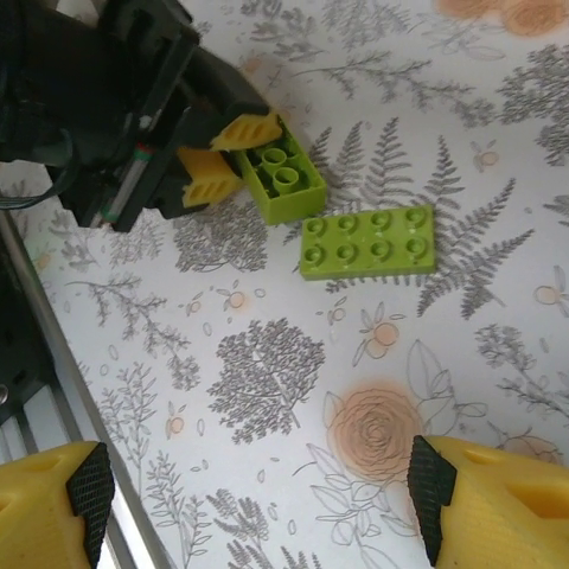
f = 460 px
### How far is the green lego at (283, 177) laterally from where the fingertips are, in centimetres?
Right by 1.5 cm.

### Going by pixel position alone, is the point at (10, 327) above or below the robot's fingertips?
Above.

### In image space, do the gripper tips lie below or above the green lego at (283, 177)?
Below.

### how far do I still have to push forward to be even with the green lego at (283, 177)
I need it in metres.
~0.174 m.

